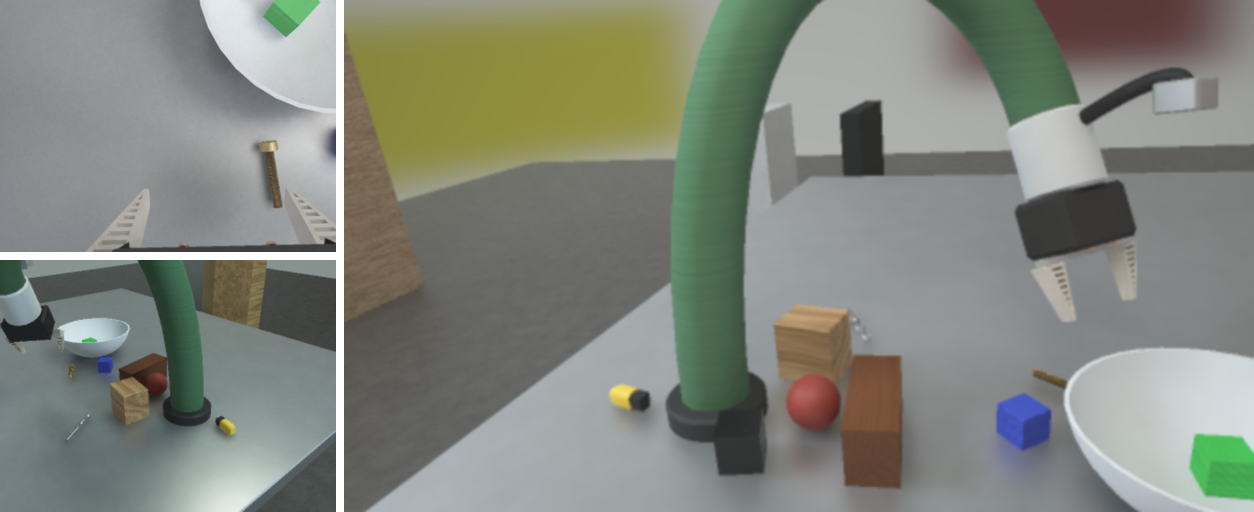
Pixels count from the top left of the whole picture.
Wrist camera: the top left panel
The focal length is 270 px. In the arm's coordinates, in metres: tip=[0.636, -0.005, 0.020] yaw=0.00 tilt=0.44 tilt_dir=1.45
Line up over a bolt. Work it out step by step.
Bolt: at (272, 170)
Going straight down, the gripper lands at: (208, 178)
Gap right in the picture ≈ 0.051 m
Gap up in the picture ≈ 0.006 m
Picture right, in the arm's axes = (cos(yaw), sin(yaw)) = (cos(0.00), sin(0.00)) = (1.000, 0.000)
Picture up, in the arm's axes = (-sin(yaw), cos(yaw)) = (0.000, 1.000)
Move = gap right * picture right + gap up * picture up = 0.051 * (1.000, 0.000) + 0.006 * (0.000, 1.000) = (0.051, 0.006) m
New position = tip + move = (0.636, -0.005) + (0.051, 0.006) = (0.687, 0.001) m
Distance to move = sqrt(0.051^2 + 0.006^2) = 0.051 m
Lined up already (within 0.02 m)? 0.051 >= 0.02, so no
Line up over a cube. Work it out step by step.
Cube: at (291, 8)
Going straight down, the gripper lands at: (208, 178)
Gap right in the picture ≈ 0.066 m
Gap up in the picture ≈ 0.136 m
Picture right, in the arm's axes = (cos(yaw), sin(yaw)) = (cos(0.00), sin(0.00)) = (1.000, 0.000)
Picture up, in the arm's axes = (-sin(yaw), cos(yaw)) = (0.000, 1.000)
Move = gap right * picture right + gap up * picture up = 0.066 * (1.000, 0.000) + 0.136 * (0.000, 1.000) = (0.066, 0.136) m
New position = tip + move = (0.636, -0.005) + (0.066, 0.136) = (0.702, 0.131) m
Distance to move = sqrt(0.066^2 + 0.136^2) = 0.151 m
Lined up already (within 0.02 m)? 0.151 >= 0.02, so no
